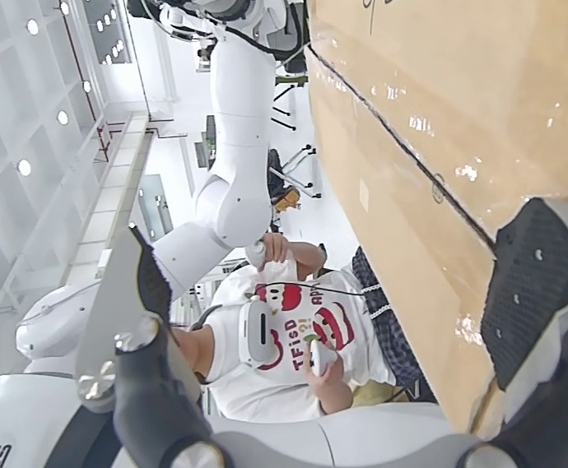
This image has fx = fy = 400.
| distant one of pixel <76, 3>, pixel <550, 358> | pixel <76, 3> |
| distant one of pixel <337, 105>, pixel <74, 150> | pixel <74, 150> |
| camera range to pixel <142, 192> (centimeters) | 644 |
